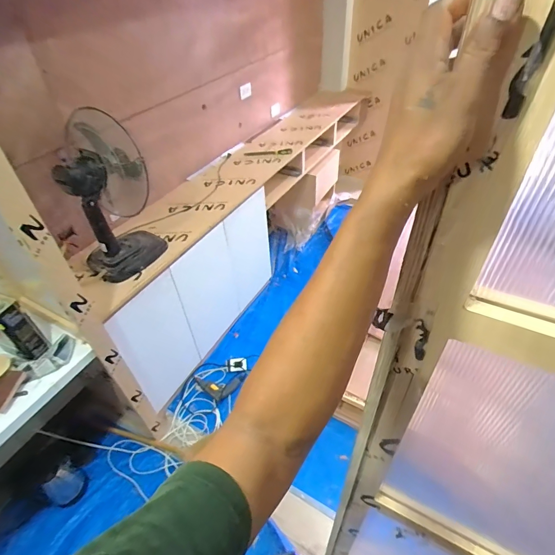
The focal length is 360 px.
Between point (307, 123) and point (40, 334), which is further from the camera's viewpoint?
point (307, 123)

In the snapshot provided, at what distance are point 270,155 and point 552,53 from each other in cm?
216.3

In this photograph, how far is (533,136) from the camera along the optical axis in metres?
0.26

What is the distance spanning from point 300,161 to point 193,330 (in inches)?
53.39

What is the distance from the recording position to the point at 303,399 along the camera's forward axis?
314 mm

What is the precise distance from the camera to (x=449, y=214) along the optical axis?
0.33 meters

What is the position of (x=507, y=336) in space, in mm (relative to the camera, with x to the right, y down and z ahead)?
(248, 63, 384)

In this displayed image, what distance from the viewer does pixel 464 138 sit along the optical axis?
0.25 meters

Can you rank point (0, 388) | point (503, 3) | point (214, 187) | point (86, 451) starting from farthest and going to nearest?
point (214, 187) > point (86, 451) > point (0, 388) > point (503, 3)

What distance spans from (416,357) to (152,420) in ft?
5.20

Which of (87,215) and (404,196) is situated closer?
(404,196)

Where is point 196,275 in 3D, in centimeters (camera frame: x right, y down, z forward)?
(-42.0, -1.0, 184.0)

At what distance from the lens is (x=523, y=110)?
0.26 meters

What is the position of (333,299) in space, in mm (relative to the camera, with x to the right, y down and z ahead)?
(46, 18, 292)

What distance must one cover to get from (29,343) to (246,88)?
194.4cm

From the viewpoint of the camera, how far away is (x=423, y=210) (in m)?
0.33

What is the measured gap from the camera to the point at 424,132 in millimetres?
247

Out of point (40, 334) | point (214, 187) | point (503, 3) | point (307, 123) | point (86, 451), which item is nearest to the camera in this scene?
point (503, 3)

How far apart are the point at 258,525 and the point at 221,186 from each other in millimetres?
1923

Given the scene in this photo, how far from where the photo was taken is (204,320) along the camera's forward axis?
2.05 m

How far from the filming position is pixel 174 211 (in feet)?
6.17

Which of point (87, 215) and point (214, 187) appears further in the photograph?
point (214, 187)

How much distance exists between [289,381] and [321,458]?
64.70 inches
